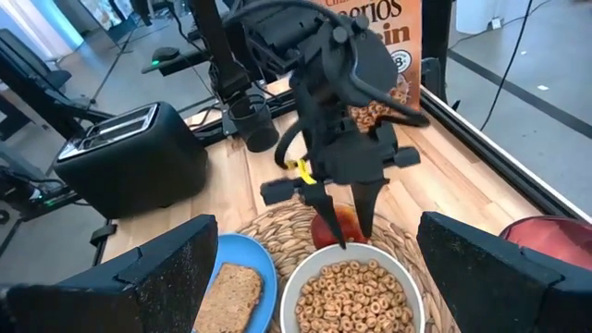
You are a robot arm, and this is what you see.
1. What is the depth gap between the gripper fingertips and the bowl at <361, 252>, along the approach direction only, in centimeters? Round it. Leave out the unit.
21
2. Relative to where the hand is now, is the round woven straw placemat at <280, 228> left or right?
left
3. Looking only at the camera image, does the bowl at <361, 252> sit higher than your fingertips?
Nope.
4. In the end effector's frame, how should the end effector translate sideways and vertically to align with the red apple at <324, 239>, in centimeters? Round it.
right: 3, down: 17
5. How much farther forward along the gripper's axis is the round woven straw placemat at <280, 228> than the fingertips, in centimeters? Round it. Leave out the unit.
34
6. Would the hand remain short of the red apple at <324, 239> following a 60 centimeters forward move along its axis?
Nope.
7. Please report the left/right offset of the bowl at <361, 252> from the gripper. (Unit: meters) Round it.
right: 0.07
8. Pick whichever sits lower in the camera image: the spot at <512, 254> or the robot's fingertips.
The spot at <512, 254>.
